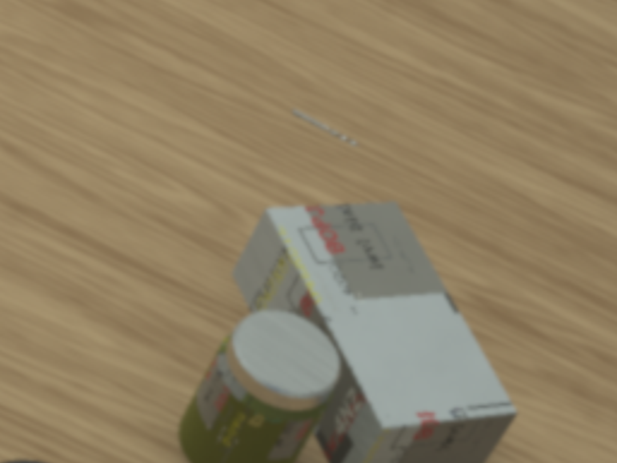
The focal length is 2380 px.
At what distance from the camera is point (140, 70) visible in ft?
5.47

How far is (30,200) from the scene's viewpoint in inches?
60.32

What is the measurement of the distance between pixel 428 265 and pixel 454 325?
0.168 feet

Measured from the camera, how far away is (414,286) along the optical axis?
151.6 centimetres

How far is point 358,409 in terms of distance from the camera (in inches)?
56.55

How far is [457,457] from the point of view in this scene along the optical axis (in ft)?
4.86

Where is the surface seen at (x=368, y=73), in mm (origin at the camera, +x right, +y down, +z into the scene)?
(44, -117, 1766)

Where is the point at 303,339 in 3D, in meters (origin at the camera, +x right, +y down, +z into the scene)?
(-0.003, 0.063, 1.397)

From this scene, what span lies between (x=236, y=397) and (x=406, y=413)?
118mm

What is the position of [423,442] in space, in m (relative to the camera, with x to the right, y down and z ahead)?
(0.070, 0.129, 1.449)

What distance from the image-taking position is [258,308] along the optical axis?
60.19 inches

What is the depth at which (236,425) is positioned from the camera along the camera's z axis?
4.531ft

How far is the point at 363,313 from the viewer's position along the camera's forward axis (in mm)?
1480

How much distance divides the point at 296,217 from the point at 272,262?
34mm

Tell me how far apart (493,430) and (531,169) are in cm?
33.6

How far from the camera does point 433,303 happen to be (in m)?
1.51
